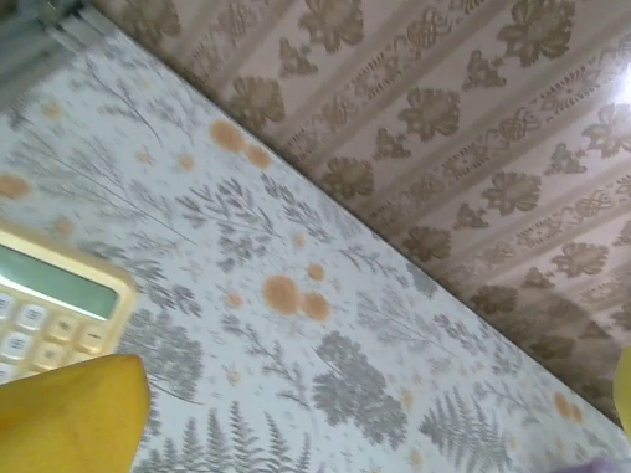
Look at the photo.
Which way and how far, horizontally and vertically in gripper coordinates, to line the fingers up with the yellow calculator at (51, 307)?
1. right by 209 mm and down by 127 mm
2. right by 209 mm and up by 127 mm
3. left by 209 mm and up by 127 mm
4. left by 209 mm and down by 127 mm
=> 4
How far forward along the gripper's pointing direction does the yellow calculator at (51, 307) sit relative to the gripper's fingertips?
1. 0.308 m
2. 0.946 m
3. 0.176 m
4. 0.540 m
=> 3
